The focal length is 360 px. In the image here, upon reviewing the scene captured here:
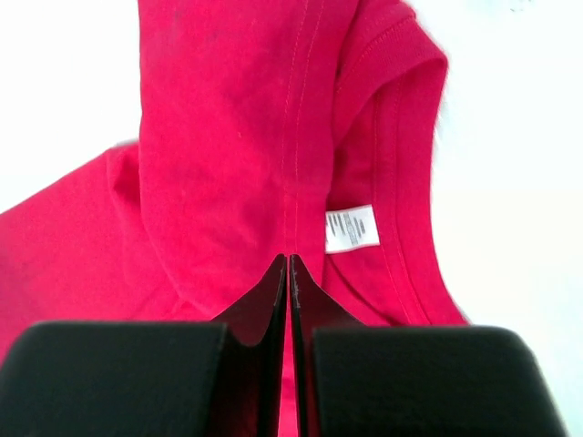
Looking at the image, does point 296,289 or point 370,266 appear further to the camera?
point 370,266

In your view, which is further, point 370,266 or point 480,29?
point 370,266

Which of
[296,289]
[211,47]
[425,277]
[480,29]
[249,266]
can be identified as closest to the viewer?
[296,289]

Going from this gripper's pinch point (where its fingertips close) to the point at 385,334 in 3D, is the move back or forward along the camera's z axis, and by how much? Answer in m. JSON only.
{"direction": "back", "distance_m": 0.116}

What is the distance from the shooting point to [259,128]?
0.544 feet

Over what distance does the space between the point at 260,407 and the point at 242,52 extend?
0.149 metres

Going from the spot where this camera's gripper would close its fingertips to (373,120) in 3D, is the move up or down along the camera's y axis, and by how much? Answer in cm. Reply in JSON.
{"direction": "up", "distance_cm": 6.4}

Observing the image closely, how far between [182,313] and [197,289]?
0.207ft

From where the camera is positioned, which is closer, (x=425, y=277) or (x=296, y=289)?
(x=296, y=289)

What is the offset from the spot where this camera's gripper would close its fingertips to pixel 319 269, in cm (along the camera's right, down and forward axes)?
(1.8, 1.2, 5.8)

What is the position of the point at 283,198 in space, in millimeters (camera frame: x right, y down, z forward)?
(-5, -10, 189)

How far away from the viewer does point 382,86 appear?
0.526ft

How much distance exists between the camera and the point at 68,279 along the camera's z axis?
0.318m

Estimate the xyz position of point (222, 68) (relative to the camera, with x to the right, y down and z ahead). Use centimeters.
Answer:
(-3.3, -7.0, 16.5)

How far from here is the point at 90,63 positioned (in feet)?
0.740

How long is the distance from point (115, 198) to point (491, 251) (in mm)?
224

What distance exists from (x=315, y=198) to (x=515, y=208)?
95 millimetres

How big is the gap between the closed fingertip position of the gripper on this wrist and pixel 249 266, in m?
0.067

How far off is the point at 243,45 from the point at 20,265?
0.322 metres

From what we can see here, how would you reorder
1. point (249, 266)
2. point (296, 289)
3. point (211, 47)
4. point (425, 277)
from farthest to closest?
point (249, 266), point (425, 277), point (211, 47), point (296, 289)

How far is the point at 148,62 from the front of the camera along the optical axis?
0.184 metres

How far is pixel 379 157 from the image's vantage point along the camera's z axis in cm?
17.4

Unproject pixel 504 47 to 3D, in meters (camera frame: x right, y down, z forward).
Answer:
(0.086, -0.070, 0.144)

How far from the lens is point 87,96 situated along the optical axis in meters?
0.236

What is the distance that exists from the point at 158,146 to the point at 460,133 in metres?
0.152

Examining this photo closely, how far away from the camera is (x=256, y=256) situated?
208 millimetres

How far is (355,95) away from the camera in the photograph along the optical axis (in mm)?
162
